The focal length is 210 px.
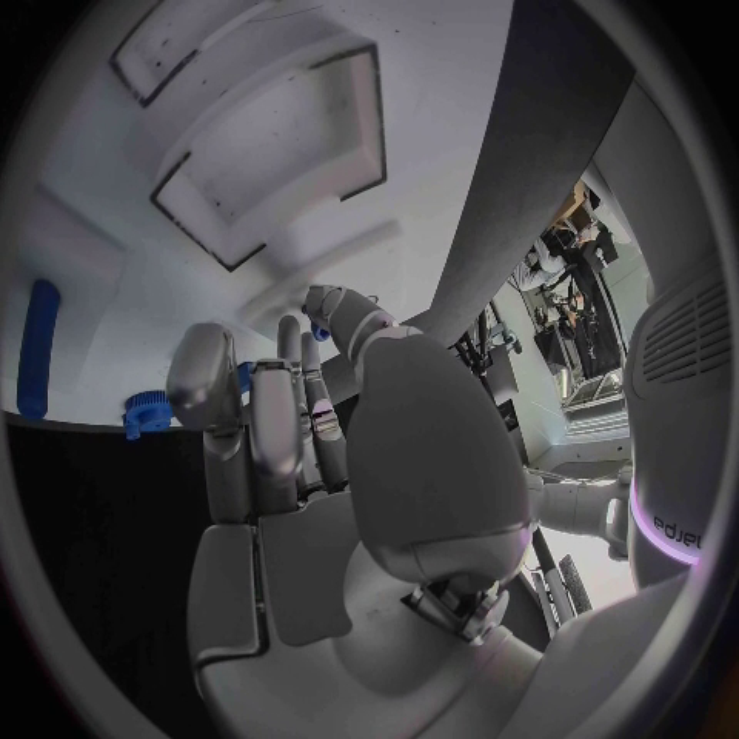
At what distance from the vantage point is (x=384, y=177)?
6.1 cm

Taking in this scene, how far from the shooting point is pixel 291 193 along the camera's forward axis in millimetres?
62

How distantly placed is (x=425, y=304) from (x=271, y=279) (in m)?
0.189

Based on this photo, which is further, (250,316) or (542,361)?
(542,361)

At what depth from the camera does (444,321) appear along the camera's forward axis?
1.197ft

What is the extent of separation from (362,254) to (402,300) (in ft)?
0.304

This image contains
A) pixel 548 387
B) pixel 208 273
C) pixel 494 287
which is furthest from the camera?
pixel 548 387

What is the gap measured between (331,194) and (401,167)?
4.0 cm

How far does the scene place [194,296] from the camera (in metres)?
0.082

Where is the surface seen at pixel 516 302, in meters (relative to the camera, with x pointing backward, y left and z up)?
(-2.376, -2.139, 0.747)

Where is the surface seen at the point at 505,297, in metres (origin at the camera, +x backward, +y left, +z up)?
(-2.404, -1.966, 0.790)

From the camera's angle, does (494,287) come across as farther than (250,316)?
Yes

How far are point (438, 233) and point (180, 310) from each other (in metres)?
0.166

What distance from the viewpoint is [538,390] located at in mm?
2348

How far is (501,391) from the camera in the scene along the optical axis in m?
1.458

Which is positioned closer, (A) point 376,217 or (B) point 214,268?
(B) point 214,268

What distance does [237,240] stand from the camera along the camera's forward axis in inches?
2.28

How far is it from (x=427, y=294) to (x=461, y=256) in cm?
5.2

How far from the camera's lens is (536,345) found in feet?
7.646

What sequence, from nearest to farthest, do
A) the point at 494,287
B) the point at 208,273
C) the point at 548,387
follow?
the point at 208,273, the point at 494,287, the point at 548,387

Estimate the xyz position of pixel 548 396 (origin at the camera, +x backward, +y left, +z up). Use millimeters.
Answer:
(-2290, -2698, -322)

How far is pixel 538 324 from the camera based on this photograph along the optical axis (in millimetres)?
2262

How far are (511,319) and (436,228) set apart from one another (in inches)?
121.47
